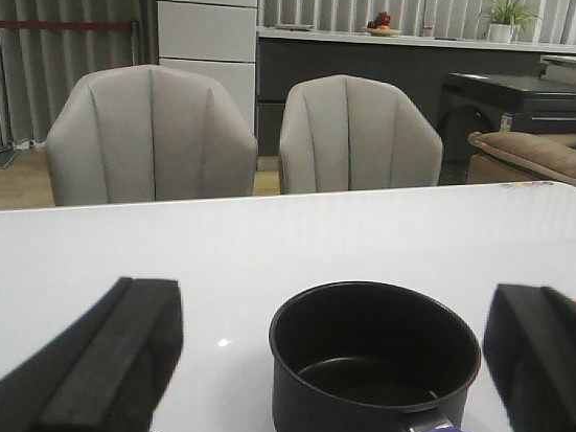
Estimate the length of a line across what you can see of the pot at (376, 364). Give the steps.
True size ≈ 15.3 cm
Edges: (274, 376), (475, 376)
Size in pixels = 475 - 274 = 201 px
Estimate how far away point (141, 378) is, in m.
0.09
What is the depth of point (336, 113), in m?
1.45
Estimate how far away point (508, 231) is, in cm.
91.1
